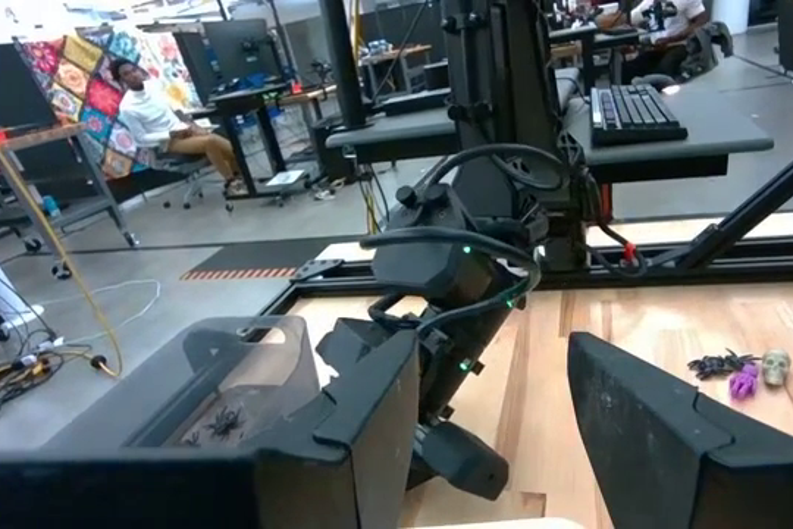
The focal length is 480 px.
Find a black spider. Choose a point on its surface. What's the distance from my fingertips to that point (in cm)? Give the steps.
Where the fingertips would meet: at (496, 352), depth ≈ 11.0 cm
Black spider: at (714, 366), depth ≈ 40.4 cm
Ahead = object depth − fingertip depth = 40.4 − 11.0 = 29.4 cm
Right of the fingertips ≈ 21.4 cm
Down from the fingertips ≈ 6.4 cm
Total distance = √(ahead² + right² + down²) = √(29.4² + 21.4² + 6.4²) = 36.9 cm
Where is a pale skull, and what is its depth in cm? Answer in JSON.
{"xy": [776, 360], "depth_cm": 37.9}
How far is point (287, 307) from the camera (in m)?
0.637
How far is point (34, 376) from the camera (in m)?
2.275
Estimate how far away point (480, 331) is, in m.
0.346
